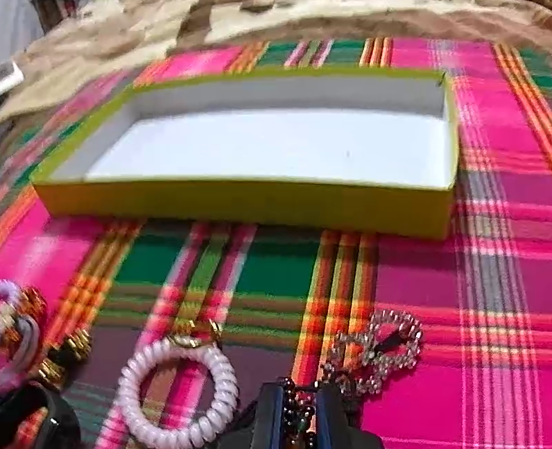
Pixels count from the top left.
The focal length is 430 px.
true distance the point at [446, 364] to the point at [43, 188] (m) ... 0.281
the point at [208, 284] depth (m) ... 0.214
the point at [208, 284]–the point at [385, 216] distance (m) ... 0.095
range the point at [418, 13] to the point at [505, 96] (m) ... 0.497
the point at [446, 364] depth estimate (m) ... 0.157
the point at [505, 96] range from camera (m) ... 0.321
